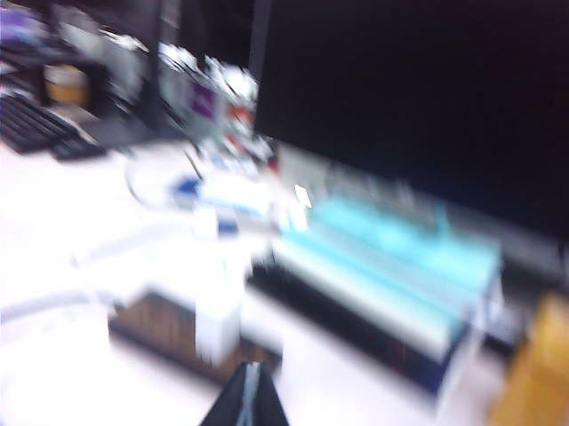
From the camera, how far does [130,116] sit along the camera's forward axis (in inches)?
47.15

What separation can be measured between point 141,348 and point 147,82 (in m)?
0.789

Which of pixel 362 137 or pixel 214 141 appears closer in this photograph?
pixel 362 137

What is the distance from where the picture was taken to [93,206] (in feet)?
2.457

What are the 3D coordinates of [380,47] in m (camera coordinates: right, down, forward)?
(0.104, -0.190, 0.469)

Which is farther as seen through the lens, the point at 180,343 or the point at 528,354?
the point at 180,343

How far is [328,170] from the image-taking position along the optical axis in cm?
83.3

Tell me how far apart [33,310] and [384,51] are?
0.526 m

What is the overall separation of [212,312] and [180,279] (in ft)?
0.673

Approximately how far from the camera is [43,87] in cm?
113.4

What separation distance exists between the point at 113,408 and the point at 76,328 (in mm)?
130

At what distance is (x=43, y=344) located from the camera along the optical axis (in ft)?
1.501

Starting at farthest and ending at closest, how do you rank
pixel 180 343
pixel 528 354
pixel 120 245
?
pixel 120 245 → pixel 180 343 → pixel 528 354

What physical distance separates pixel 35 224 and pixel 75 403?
38.5 centimetres

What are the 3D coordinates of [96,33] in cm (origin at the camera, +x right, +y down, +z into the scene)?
(-59.9, -55.4, 125.9)

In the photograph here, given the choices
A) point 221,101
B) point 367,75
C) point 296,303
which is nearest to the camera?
point 367,75

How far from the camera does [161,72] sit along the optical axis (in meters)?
1.039

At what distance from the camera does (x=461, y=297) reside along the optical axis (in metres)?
0.457

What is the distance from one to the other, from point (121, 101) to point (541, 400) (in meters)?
1.269

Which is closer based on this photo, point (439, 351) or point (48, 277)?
point (439, 351)

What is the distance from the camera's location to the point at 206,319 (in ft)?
1.349

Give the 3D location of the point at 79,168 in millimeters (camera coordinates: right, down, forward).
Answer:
(-459, -95, 887)

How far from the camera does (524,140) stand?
39.9cm
